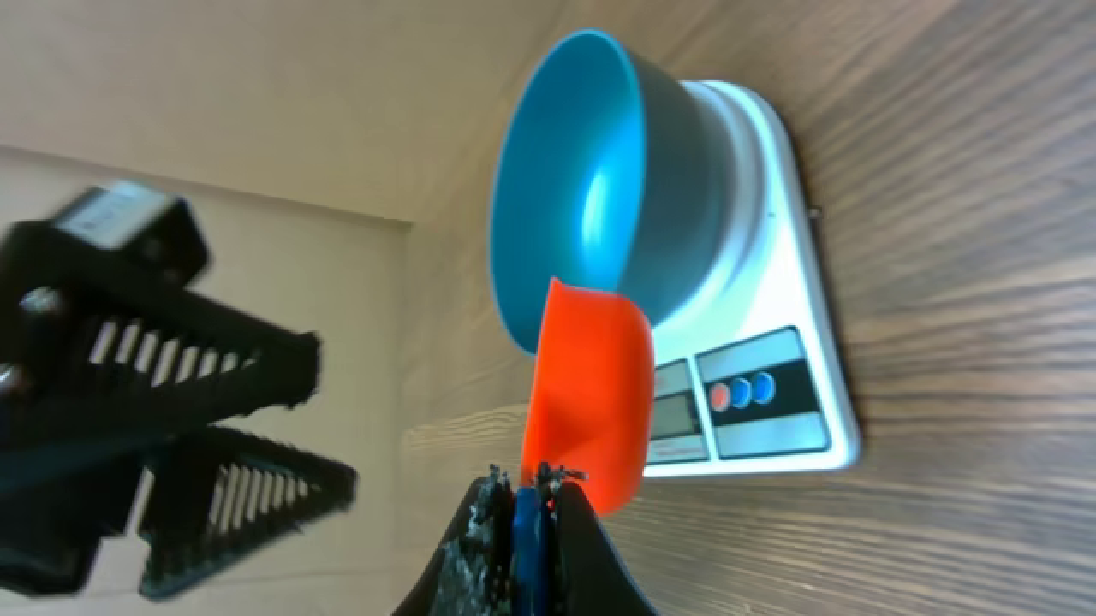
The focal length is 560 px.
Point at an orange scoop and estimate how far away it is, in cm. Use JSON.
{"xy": [588, 428], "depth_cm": 11.9}
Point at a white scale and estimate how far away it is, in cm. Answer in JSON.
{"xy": [750, 416], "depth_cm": 26.8}
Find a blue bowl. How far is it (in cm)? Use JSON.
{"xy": [607, 199], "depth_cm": 35.0}
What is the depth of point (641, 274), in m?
0.234
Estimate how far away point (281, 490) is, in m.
0.220
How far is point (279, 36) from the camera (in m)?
0.561
